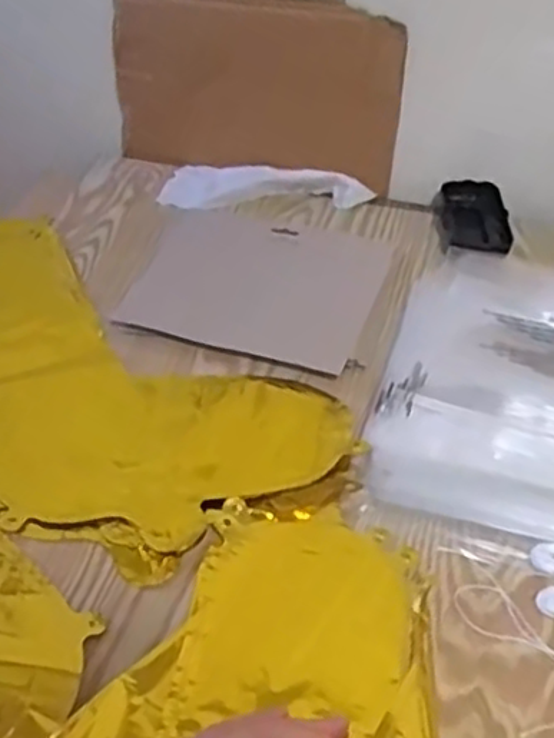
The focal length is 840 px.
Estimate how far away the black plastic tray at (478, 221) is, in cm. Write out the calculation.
Opposite edges: (436, 214), (508, 214)
Actual span: about 6.4 cm
Span in pixels = 508 - 436 = 72 px
Depth = focal length * actual span / span in pixels = 840 * 6.4 / 72 = 74.7 cm
